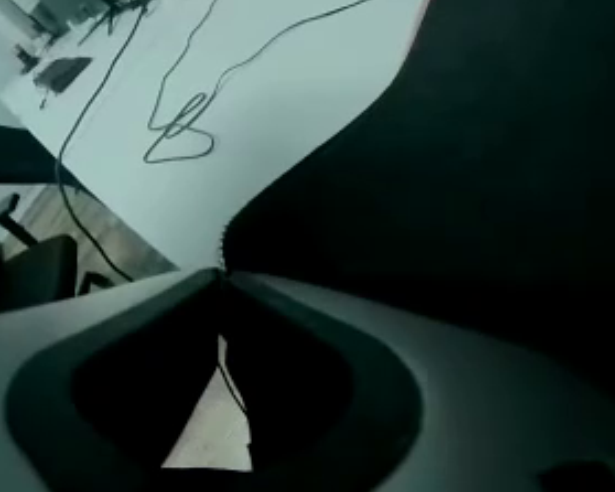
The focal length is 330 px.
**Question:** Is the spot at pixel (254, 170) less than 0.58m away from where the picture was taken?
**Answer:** yep

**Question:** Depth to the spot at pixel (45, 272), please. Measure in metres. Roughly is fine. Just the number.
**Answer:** 0.87

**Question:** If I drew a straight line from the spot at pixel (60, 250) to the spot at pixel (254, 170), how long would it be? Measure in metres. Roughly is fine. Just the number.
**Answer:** 0.95

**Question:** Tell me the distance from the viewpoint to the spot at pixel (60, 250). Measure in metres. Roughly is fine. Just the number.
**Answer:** 0.88

